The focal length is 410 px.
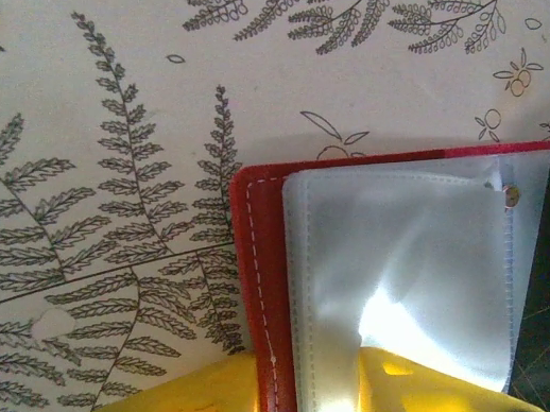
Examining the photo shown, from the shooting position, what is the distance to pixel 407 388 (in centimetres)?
7.0

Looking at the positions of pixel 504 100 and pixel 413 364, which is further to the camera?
pixel 504 100

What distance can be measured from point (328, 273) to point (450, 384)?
0.106ft

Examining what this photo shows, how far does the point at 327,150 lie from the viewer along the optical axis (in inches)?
3.85

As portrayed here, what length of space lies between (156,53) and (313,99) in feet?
0.11

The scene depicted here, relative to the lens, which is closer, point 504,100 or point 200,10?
point 200,10

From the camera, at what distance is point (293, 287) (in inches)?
3.47

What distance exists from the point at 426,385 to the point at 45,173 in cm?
7.9

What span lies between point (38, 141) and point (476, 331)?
11.3 cm

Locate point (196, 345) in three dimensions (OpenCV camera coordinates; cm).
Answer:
(-1.7, 3.1, 9.1)

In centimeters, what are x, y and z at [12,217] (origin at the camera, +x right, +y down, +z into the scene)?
(-4.8, 0.2, 7.8)

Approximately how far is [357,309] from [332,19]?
67 millimetres

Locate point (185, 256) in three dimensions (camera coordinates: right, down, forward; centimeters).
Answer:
(-1.9, 1.1, 8.9)

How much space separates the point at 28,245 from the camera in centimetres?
7.9

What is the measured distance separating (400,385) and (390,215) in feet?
0.13

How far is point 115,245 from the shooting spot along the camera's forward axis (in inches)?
3.32

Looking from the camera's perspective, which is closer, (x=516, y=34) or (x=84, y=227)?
(x=84, y=227)

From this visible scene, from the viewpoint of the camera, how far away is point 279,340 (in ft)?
0.29

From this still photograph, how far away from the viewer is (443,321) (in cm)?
10.4

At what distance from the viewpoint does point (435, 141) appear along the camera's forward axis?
0.11m

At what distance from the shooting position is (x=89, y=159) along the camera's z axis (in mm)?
81
